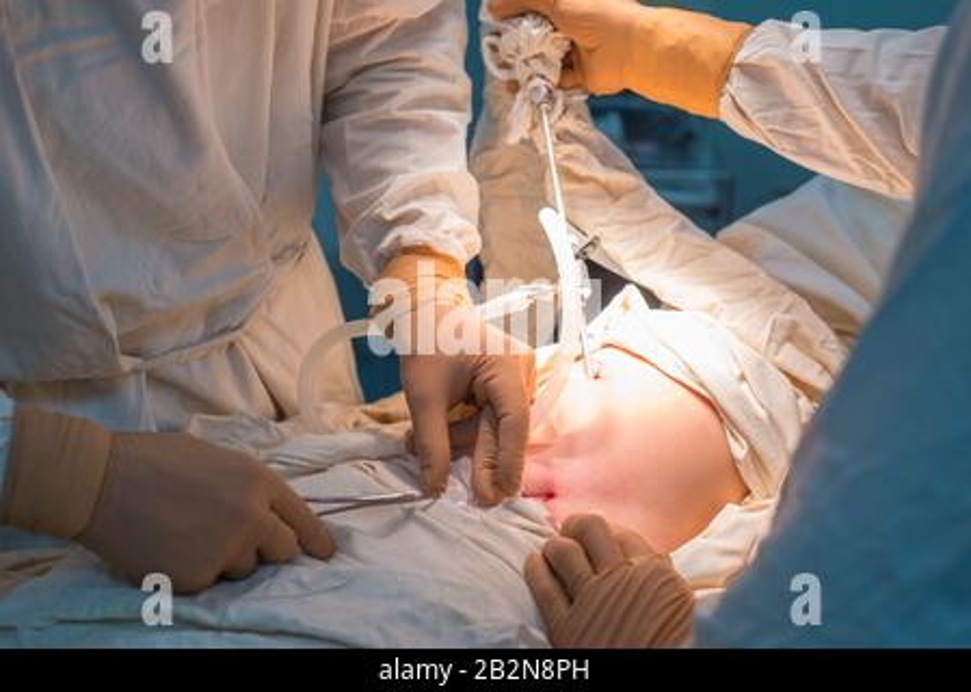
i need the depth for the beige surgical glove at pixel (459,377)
The beige surgical glove at pixel (459,377) sits about 1.43 m away.
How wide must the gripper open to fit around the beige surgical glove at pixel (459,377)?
Around 0.10 m, I'd say.
